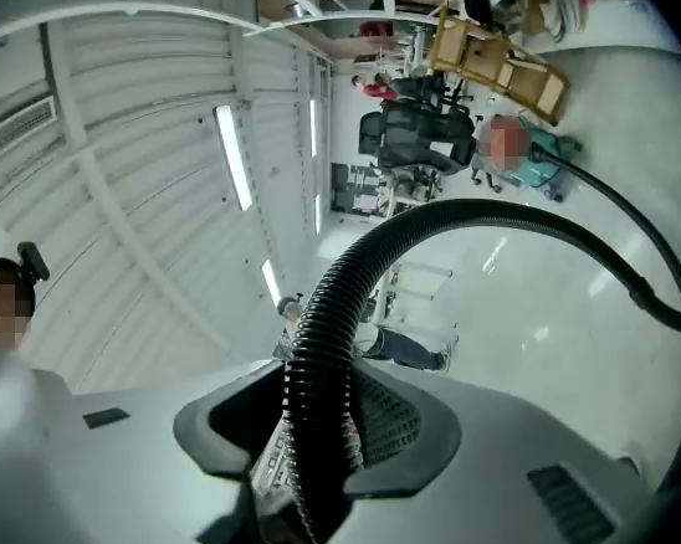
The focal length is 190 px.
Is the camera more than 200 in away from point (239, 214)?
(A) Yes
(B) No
B
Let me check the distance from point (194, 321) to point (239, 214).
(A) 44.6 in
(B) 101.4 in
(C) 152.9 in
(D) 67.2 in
D
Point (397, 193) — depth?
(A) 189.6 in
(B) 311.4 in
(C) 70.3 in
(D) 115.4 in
D
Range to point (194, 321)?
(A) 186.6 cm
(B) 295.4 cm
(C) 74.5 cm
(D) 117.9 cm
A
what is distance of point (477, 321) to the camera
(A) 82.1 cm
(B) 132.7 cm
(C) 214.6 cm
B
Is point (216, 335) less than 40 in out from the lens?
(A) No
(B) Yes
A
